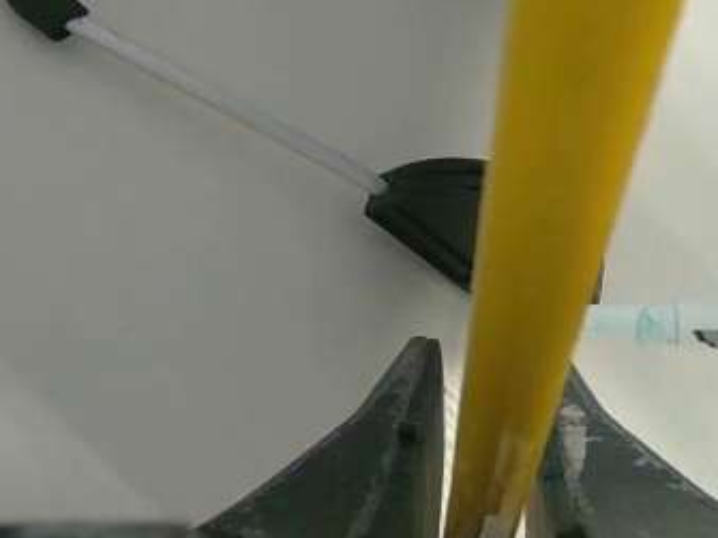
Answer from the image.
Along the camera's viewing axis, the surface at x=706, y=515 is 0.08 m out.
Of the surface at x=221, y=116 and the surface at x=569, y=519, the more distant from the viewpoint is the surface at x=221, y=116.
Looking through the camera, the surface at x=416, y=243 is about 0.25 m away.
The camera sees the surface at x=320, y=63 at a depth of 0.26 m.
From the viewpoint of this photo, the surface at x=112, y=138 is 0.22 m away.
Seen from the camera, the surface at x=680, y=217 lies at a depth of 0.34 m.
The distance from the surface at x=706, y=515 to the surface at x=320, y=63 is 0.21 m.
